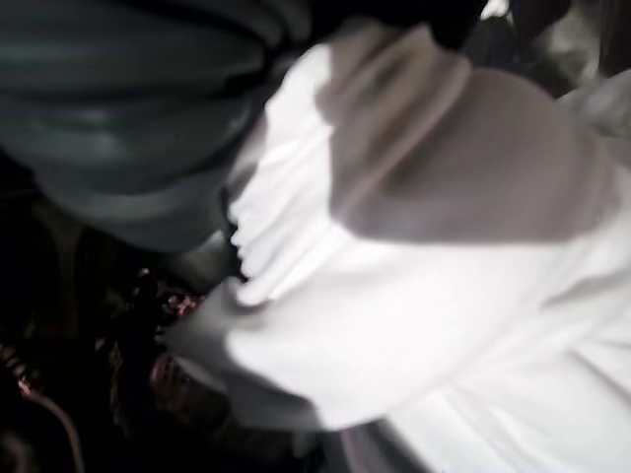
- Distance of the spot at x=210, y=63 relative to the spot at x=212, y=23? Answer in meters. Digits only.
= 0.006
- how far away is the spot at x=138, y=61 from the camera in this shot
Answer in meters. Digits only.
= 0.048
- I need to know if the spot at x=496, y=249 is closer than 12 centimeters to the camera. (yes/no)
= Yes.
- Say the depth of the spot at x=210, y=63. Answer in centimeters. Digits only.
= 5.5
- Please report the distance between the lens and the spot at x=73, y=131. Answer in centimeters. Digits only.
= 5.5
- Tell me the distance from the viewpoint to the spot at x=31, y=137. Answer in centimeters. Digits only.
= 5.6
